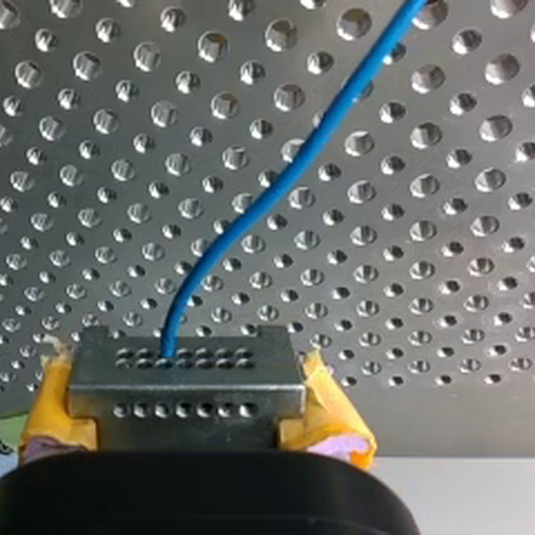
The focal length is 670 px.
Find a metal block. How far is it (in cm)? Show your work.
Location: (188, 377)
Opposite edges: (70, 387), (304, 387)
Apparent span = 304 − 70 = 234 px
Physical span ≈ 3.9 cm
Depth = focal length × physical span / apparent span = 670 × 3.9 / 234 = 11.2 cm
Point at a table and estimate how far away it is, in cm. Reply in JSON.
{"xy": [478, 277], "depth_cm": 25.6}
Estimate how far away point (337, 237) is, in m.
0.253
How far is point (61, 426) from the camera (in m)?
0.114
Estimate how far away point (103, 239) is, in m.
0.269
